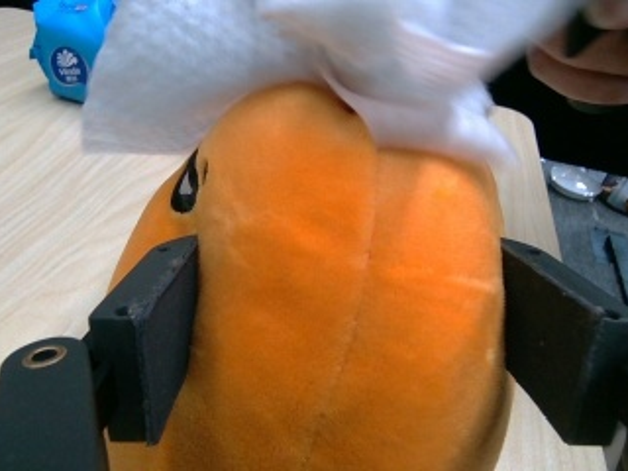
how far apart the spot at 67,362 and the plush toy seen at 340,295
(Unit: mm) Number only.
43
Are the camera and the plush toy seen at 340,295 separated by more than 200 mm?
No.
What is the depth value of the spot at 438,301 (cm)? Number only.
7.6
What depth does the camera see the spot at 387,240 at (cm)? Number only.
7.6
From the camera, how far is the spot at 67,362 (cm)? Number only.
5.9
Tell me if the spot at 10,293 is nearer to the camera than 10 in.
Yes.
